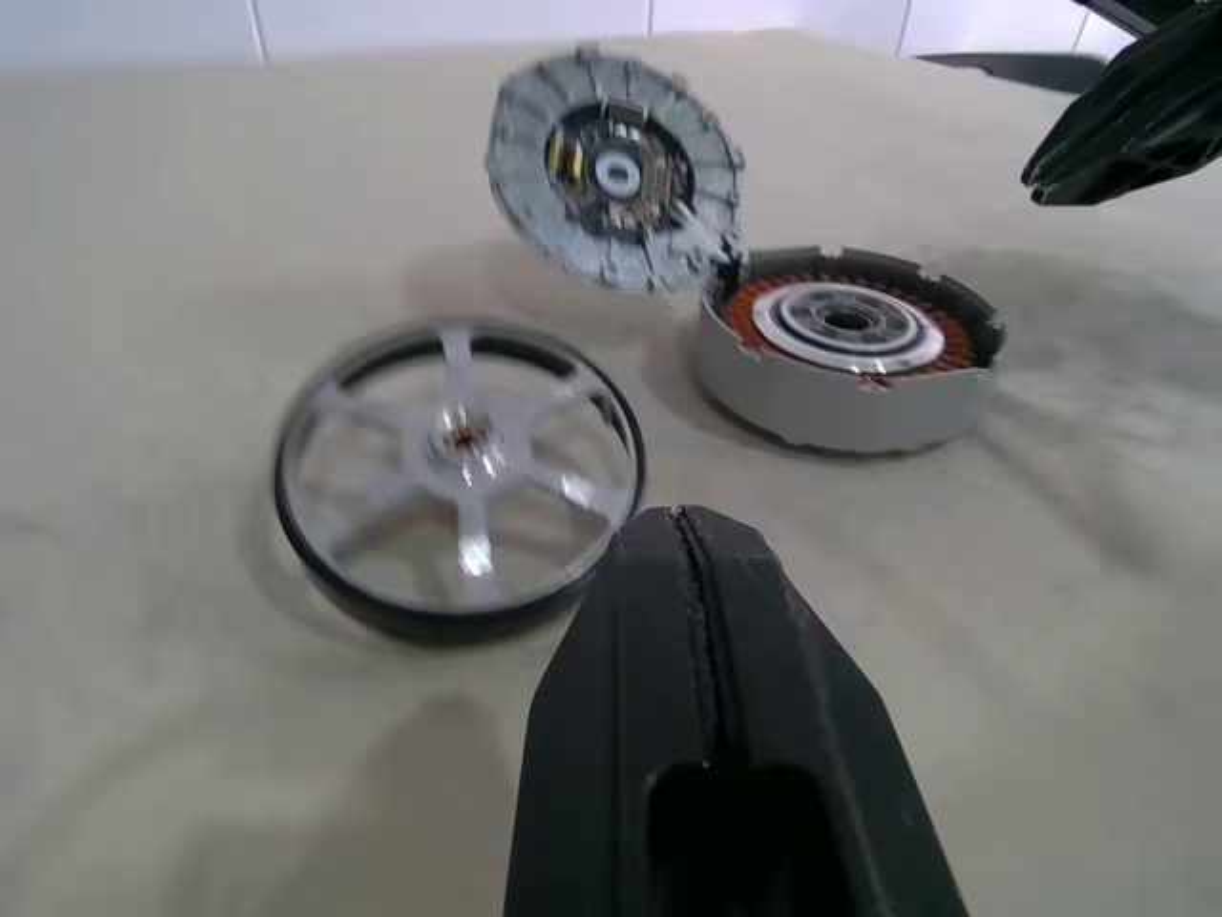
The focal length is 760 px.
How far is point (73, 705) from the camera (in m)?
0.133
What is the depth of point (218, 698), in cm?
13.4
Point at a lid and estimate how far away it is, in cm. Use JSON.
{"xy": [613, 170], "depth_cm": 21.8}
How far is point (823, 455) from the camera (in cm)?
19.9
